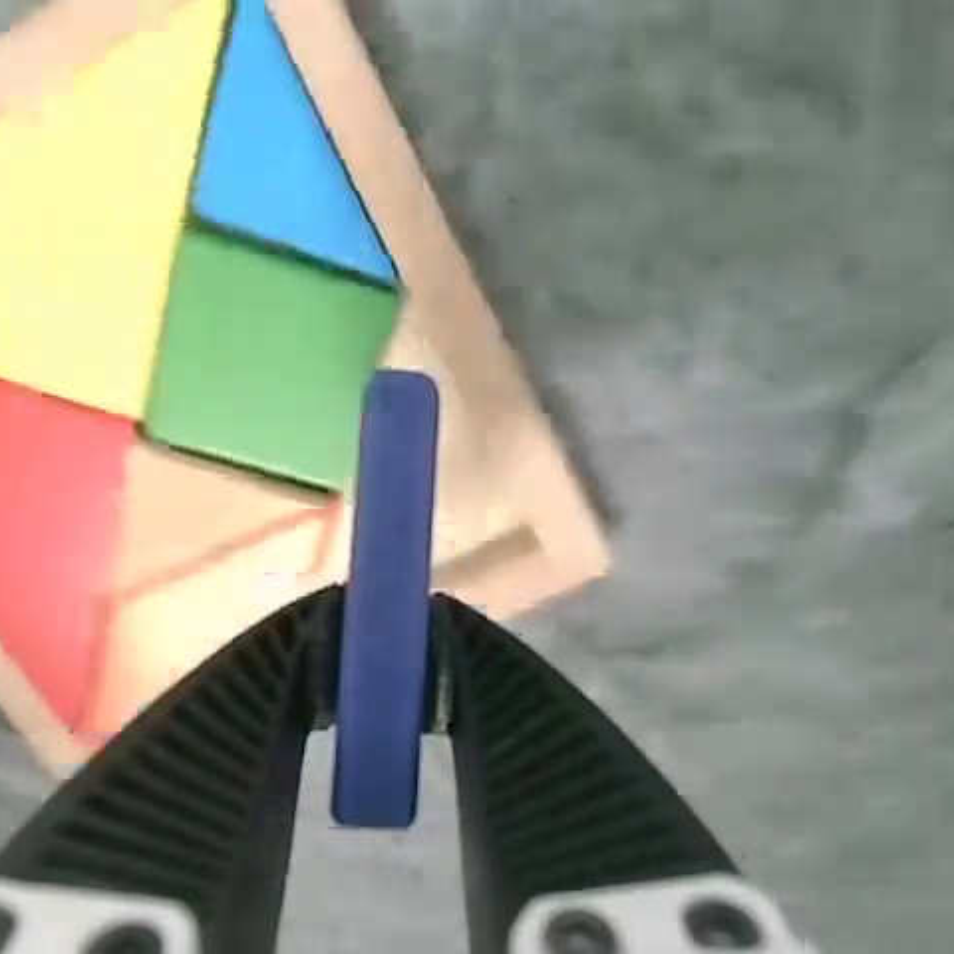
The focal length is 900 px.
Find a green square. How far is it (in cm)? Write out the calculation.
Position in the image: (275, 338)
Endpoints: (237, 462), (293, 257)
Size in the image = √((293 - 237)² + (462 - 257)²) = 213 px
Actual size ≈ 3.8 cm
Depth = focal length · actual size / size in the image = 900 · 3.8 / 213 = 16.1 cm
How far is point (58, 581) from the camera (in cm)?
17.2
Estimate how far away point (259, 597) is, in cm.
17.4
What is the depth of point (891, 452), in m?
0.16
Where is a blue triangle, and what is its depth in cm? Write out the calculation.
Position in the image: (271, 179)
Endpoints: (192, 203), (329, 136)
Size in the image = √((329 - 192)² + (203 - 136)²) = 153 px
Actual size ≈ 2.4 cm
Depth = focal length · actual size / size in the image = 900 · 2.4 / 153 = 14.1 cm
